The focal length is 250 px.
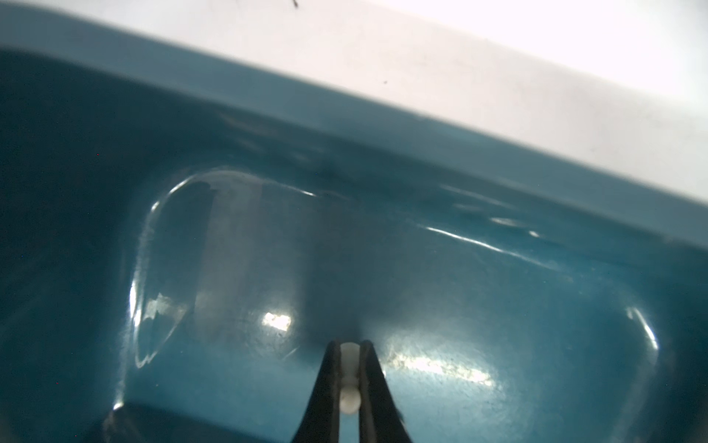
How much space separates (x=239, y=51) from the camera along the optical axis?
0.093 m

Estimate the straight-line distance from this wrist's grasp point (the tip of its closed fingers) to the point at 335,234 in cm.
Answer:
4.5

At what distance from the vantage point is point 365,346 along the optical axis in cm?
8.8

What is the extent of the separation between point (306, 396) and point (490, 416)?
3.22 inches

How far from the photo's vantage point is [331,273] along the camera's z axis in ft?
0.332

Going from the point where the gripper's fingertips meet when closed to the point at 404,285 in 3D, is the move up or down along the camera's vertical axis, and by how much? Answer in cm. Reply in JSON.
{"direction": "up", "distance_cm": 2.4}

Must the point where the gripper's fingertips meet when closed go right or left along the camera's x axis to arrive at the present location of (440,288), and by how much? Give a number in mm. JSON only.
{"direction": "right", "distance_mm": 38}

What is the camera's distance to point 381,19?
91mm

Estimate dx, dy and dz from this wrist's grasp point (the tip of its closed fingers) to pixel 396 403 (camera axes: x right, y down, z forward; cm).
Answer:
(2.1, 2.6, 1.5)

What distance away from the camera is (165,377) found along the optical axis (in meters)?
0.107

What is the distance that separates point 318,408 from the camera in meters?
0.064

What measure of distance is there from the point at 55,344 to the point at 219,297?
0.049 m

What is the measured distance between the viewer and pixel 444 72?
3.67 inches

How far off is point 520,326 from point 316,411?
0.295 ft

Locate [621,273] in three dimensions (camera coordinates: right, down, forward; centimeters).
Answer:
(10.9, 2.2, 10.0)

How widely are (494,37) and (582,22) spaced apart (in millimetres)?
32

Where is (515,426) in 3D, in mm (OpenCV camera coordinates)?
(73, 88, 110)

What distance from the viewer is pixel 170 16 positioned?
9.2cm

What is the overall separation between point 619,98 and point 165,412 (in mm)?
220

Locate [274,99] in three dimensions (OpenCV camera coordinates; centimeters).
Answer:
(-2.9, -4.1, 9.5)

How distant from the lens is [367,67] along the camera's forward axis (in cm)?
9.3

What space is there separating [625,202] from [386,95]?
103 millimetres
